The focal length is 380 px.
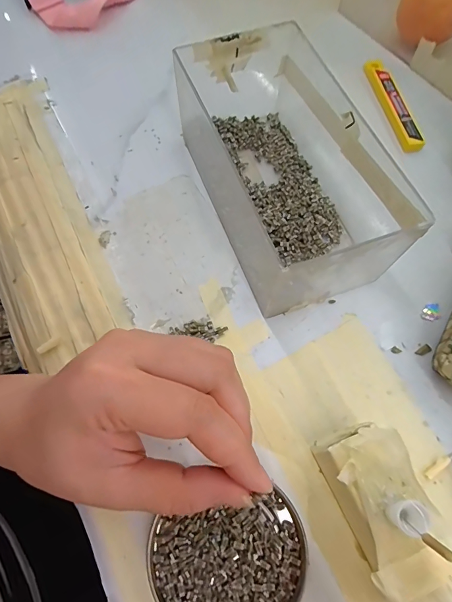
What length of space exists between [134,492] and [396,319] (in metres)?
0.196

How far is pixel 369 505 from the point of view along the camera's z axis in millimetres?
177

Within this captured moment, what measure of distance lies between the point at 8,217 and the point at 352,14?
40.0 centimetres

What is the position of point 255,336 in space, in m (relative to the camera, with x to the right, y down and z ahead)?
(0.019, 0.023, 0.244)

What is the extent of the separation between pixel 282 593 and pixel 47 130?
36.1cm

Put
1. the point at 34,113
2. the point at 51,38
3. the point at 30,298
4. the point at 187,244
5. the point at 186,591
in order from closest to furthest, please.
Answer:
1. the point at 186,591
2. the point at 30,298
3. the point at 187,244
4. the point at 34,113
5. the point at 51,38

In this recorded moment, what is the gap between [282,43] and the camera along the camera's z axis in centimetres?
27.2

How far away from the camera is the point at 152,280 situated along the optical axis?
0.258m

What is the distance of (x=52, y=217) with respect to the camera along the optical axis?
268 mm

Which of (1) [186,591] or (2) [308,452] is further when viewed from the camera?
(2) [308,452]

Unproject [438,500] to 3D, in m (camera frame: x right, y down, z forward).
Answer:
(0.118, 0.111, 0.211)

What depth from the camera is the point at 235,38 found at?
0.257 m

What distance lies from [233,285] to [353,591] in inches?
7.23

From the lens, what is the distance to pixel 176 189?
29.2cm

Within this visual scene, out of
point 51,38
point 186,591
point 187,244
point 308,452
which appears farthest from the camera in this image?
point 51,38

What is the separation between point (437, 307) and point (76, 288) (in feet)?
0.799

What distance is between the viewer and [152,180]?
29.5cm

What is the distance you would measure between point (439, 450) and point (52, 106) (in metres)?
0.389

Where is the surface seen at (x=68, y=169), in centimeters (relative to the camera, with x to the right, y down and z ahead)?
(-12.4, -10.4, 29.4)

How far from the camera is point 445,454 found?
220 millimetres

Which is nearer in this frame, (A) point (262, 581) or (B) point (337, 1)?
(A) point (262, 581)

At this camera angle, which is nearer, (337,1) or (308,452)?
(308,452)

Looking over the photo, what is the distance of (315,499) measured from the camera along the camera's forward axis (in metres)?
0.210
